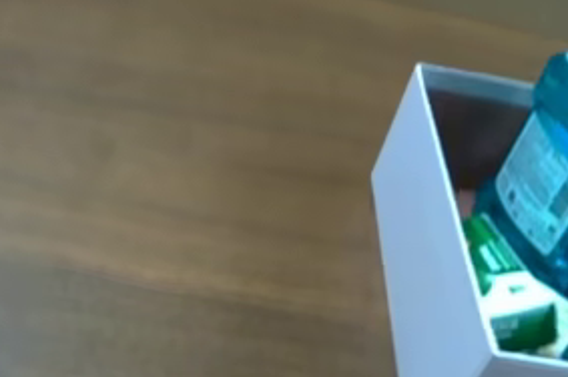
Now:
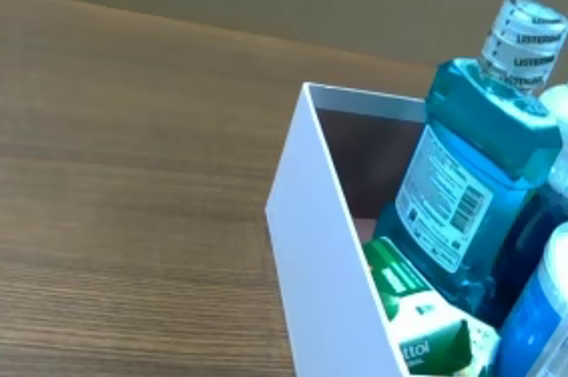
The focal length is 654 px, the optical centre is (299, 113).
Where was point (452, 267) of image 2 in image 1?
[546, 250]
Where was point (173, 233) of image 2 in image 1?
[286, 193]
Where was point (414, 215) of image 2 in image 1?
[513, 196]
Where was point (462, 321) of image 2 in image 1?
[551, 304]
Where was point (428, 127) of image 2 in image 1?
[535, 114]
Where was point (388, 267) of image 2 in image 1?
[485, 245]
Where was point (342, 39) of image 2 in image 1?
[452, 6]
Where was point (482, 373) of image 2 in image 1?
[566, 352]
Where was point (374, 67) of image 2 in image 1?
[483, 36]
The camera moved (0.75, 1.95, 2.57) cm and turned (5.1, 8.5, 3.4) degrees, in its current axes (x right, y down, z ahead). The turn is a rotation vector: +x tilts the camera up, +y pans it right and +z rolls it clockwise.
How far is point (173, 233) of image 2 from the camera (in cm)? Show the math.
Same point in image 1: (286, 193)
Lens distortion: small
Without the rotation = (286, 193) rotated by (-5.1, -8.5, -3.4) degrees = (194, 258)
Shift in y = 258 - 233 = 25 px
Pixels from centre = 258 - 113 = 145 px
Depth = (focal length * move down - pixels from centre * move ahead) / shift = (654 * 1.95 - 145 * 2.57) / 25 = (1275.3 - 372.65) / 25 = 902.65 / 25 = 36.1 cm
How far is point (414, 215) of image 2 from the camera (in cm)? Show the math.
Same point in image 1: (513, 196)
Lens distortion: small
Without the rotation = (513, 196) rotated by (-5.1, -8.5, -3.4) degrees = (418, 242)
Shift in y = 242 - 215 = 27 px
Pixels from centre = 242 - 113 = 129 px
Depth = (focal length * move down - pixels from centre * move ahead) / shift = (654 * 1.95 - 129 * 2.57) / 27 = (1275.3 - 331.53) / 27 = 943.77 / 27 = 35.0 cm
